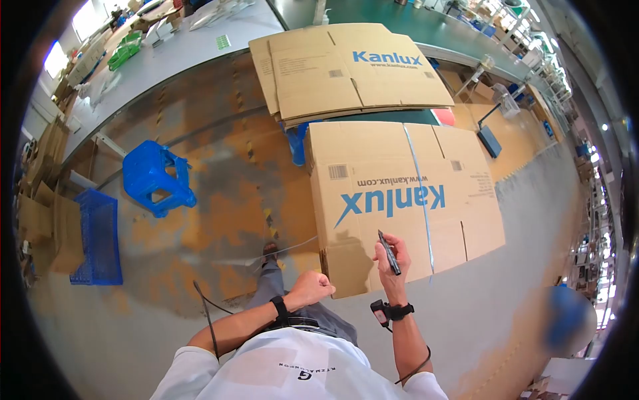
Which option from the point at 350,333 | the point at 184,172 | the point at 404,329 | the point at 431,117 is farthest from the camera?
the point at 184,172

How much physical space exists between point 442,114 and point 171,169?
218.1cm

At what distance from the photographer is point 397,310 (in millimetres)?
389

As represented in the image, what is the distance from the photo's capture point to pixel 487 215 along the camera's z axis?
0.62m

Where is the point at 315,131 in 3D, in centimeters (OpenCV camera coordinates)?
(-3.1, -22.6, 61.1)

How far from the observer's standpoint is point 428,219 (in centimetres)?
57.9

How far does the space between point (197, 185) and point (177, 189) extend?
27.6 centimetres

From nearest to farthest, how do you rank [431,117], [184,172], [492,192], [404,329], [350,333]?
[404,329] < [350,333] < [492,192] < [431,117] < [184,172]

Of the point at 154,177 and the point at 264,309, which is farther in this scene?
the point at 154,177

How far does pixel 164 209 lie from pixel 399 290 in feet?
4.87

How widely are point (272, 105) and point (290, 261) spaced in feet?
3.29

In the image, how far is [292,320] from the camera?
401mm

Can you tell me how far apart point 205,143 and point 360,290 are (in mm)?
1641

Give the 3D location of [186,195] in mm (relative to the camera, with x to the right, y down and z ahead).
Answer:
(-961, -60, 1178)

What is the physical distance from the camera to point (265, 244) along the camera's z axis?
1321 mm

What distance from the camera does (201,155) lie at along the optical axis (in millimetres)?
1429

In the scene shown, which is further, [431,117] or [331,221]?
[431,117]

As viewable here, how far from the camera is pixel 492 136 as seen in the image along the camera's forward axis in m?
2.06

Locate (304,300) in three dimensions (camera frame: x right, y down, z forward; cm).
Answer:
(-4.6, 21.4, 41.9)

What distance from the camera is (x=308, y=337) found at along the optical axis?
1.089ft

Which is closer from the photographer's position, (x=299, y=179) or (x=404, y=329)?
(x=404, y=329)

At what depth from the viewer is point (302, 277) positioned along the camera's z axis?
0.46 metres

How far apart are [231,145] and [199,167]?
1.056 feet
